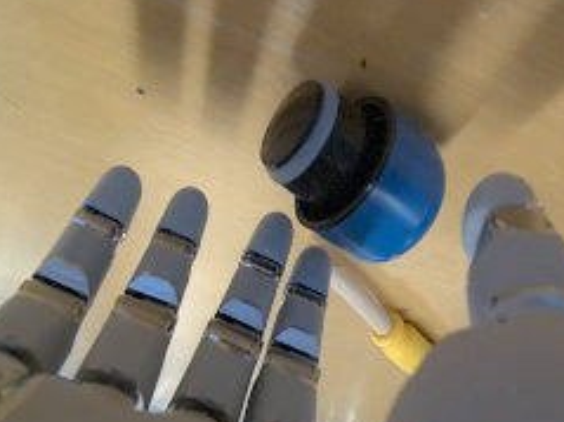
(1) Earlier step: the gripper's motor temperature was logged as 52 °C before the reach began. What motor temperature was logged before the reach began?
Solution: 52 °C
(2) Say the depth of the spot at pixel <135, 55>. Give it in centimetres. Reply in plain English.
Solution: Roughly 18.6 cm from the viewpoint.
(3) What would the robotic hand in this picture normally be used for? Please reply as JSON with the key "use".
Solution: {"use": "grasping and handling objects"}
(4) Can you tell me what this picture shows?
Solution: A grey robotic hand with its fingers spread reaches over a light wooden surface holding a rounded blue and black object and a thin white and yellow item.
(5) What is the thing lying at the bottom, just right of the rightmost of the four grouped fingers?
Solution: It is a slender item with a white shaft and a yellow section at its lower end.
(6) Does the point located at <350, 166> lie beyond 30 cm of the camera? Yes or no?
Solution: No
(7) I'd like to know the distance between the point located at <350, 166> and the spot at pixel <105, 161>. Give it in centimetres. Reply in plain English.
Solution: Somewhere around 14.9 cm.
